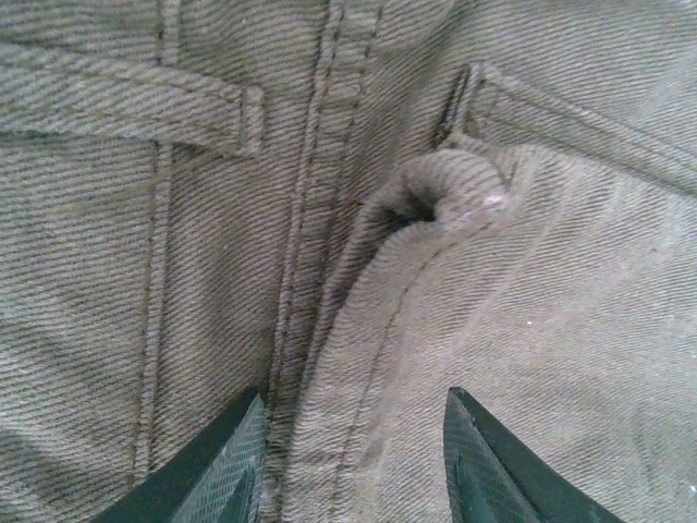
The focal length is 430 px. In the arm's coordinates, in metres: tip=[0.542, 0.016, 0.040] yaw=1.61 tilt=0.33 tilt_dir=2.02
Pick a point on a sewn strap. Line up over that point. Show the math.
Sewn strap: at (142, 109)
Where the gripper would land: (351, 406)
Error right in the image ≈ -0.035 m
Error up in the image ≈ 0.064 m
Image right, in the arm's axes = (cos(yaw), sin(yaw)) = (cos(1.61), sin(1.61)) = (-0.039, 0.999)
Image up, in the arm's axes = (-sin(yaw), cos(yaw)) = (-0.999, -0.039)
Move = error right × image right + error up × image up = -0.035 × (-0.039, 0.999) + 0.064 × (-0.999, -0.039) = (-0.063, -0.037) m
Goal = tip + move = (0.542, 0.016) + (-0.063, -0.037) = (0.479, -0.021) m
Distance to move = √((-0.063)² + (-0.037)²) = 0.073 m
Already lined up (within 0.02 m)? 0.073 ≥ 0.02, so no
